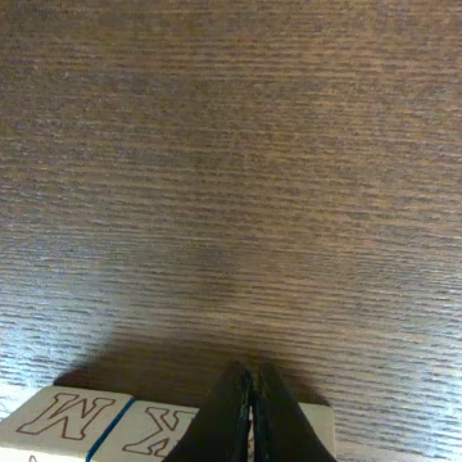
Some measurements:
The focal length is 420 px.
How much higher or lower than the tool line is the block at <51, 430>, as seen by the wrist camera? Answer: Down: 2.5 cm
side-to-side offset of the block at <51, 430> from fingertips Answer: Left: 5.3 cm
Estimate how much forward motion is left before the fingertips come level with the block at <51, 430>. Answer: 0.7 cm
